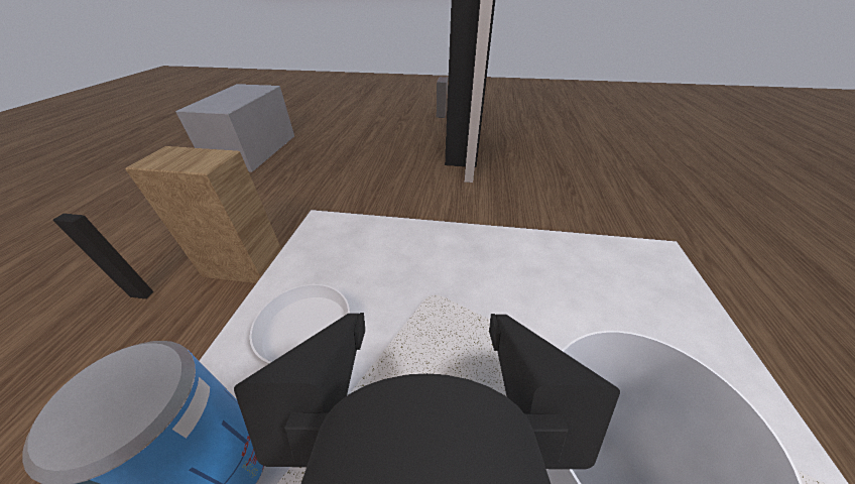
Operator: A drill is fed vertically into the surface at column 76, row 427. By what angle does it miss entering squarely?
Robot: around 0 deg
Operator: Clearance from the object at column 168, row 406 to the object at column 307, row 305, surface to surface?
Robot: around 3.8 centimeters
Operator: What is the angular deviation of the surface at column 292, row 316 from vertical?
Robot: around 90 deg
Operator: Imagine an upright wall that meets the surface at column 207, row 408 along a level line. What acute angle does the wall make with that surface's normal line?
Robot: around 90 deg
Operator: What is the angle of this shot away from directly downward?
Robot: around 49 deg
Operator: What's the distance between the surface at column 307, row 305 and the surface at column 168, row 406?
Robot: around 18.8 centimeters
